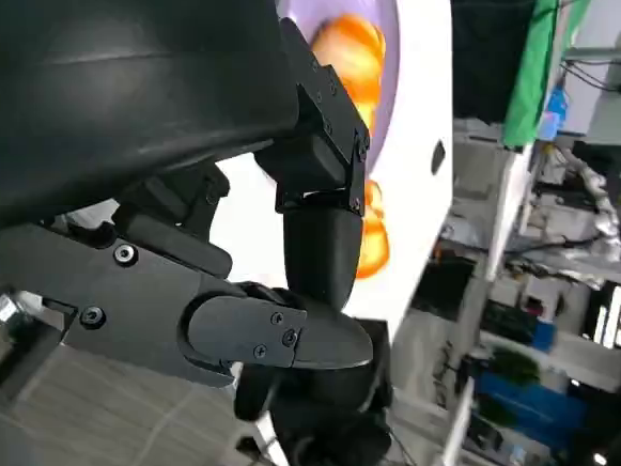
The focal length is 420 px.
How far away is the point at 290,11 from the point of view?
28.2 centimetres

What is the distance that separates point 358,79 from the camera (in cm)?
29.9

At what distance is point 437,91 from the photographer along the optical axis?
24.04 inches

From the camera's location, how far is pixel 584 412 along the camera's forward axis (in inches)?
160.73

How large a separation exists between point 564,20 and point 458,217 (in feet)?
4.87

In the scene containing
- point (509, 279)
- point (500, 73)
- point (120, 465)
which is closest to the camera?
point (500, 73)

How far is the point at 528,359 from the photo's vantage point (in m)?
4.41

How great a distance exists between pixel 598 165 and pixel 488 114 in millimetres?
1556

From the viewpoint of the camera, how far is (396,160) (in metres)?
0.53

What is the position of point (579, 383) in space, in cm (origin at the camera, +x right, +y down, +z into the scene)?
(268.4, 150.4, 415.1)

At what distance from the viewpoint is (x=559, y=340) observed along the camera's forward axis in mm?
4301

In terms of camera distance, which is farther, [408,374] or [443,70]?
[408,374]

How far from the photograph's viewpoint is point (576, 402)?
4.13 metres

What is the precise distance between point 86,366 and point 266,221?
89.5cm

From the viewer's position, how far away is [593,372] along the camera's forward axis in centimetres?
409.9

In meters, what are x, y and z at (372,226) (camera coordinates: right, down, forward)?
(0.061, -0.007, 0.418)

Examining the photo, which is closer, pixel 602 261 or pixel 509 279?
pixel 602 261

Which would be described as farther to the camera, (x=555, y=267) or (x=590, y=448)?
(x=590, y=448)

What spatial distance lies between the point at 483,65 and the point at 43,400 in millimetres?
1196

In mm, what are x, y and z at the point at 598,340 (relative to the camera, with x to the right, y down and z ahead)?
(2845, 1069, 4132)

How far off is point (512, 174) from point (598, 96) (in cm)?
47.1

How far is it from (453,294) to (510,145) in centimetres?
153.1

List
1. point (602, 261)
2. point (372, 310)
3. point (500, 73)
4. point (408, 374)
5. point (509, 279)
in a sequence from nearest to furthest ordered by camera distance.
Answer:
point (372, 310)
point (500, 73)
point (602, 261)
point (408, 374)
point (509, 279)
